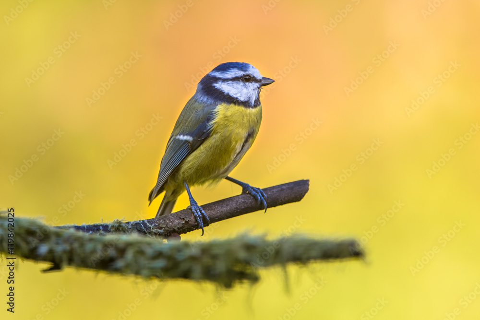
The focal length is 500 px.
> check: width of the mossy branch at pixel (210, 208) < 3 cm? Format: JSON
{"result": true}
